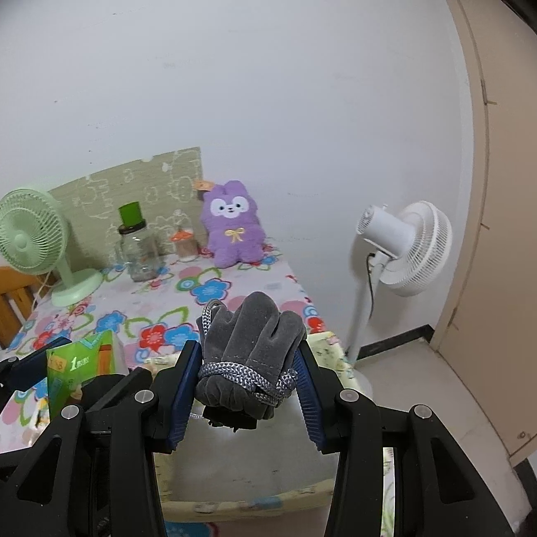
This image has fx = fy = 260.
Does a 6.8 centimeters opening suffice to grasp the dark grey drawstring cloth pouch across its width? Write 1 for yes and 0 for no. 1
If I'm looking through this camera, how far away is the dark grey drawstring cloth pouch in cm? 10.4
